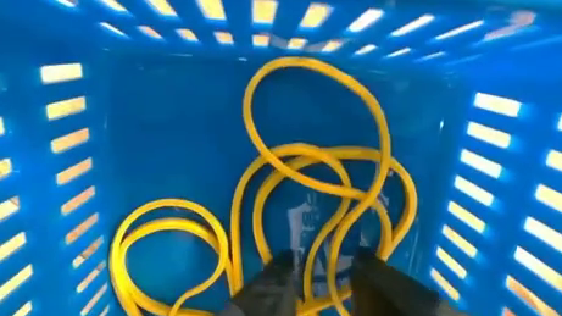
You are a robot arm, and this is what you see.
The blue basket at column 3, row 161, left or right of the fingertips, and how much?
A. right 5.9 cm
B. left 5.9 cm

B

